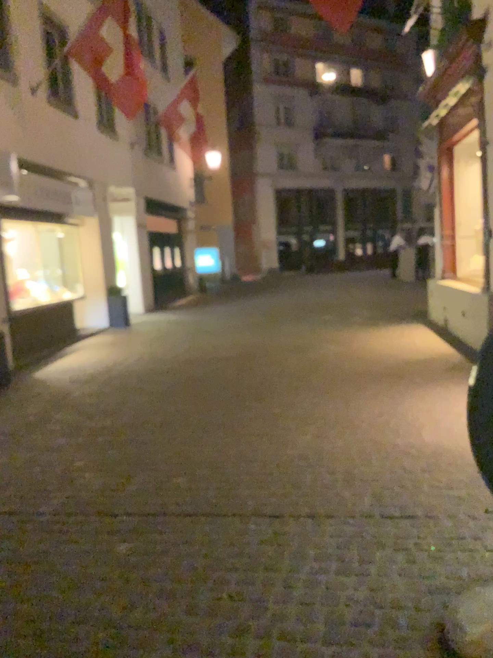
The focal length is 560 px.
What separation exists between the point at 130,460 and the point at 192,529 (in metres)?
1.30

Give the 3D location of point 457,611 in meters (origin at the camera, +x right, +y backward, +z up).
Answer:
(0.80, -2.12, -1.10)

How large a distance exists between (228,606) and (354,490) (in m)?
1.18

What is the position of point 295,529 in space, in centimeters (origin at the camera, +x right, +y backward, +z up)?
(26, -293, -109)

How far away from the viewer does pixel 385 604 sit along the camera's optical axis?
227 centimetres

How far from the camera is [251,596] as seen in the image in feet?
7.95

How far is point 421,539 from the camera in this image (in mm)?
2682

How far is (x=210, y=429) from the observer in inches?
187

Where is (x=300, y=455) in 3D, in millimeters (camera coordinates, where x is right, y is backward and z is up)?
(390, -3953, -943)

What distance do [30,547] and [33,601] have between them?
54 centimetres

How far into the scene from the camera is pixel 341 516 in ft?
9.88

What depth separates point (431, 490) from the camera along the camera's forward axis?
10.4ft

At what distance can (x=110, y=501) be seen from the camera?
3.56 metres

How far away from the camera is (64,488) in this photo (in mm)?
3857

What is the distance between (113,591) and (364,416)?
101 inches

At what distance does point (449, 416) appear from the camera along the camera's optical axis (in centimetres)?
425
